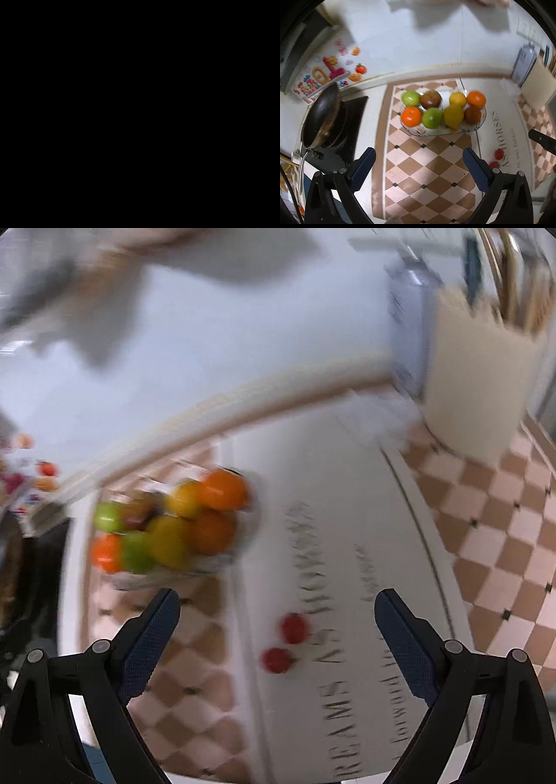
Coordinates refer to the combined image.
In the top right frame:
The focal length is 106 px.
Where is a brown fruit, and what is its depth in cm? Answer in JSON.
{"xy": [431, 101], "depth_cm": 30.4}
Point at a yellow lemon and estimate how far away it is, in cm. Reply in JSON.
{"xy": [453, 116], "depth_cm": 26.6}
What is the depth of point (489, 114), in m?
0.31
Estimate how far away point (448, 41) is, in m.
0.31
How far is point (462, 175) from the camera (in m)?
0.24
